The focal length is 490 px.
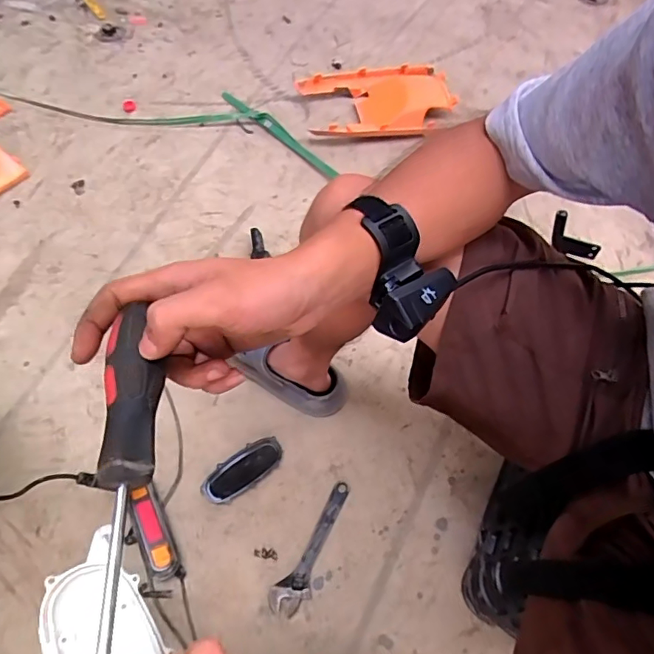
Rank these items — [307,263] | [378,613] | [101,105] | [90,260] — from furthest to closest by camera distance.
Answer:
[101,105], [90,260], [378,613], [307,263]

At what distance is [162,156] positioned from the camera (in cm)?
117.2

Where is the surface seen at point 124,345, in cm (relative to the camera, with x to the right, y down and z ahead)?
(-11.1, 1.0, 26.8)

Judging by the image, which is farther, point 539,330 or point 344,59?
point 344,59

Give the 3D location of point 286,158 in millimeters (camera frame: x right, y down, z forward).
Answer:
(-96, -395, 1145)

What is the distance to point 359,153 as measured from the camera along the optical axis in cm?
116.7

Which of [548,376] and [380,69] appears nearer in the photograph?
[548,376]

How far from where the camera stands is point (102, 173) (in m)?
1.142

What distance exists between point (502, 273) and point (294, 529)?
495 mm

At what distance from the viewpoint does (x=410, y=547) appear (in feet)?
2.286

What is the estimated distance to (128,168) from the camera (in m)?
1.146

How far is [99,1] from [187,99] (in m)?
0.752

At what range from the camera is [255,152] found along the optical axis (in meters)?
1.167

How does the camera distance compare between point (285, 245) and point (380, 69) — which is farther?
point (380, 69)

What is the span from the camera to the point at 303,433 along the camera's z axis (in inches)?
31.01

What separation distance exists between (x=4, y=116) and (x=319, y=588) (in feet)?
4.450

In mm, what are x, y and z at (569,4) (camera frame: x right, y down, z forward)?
(719, -955, 1450)

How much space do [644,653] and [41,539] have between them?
29.46 inches

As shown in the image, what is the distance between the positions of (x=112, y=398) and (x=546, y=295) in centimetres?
34.5

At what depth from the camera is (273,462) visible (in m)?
0.750

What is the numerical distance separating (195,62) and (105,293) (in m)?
1.381

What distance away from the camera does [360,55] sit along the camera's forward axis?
1.394 meters

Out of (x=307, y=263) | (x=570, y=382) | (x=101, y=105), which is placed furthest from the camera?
(x=101, y=105)
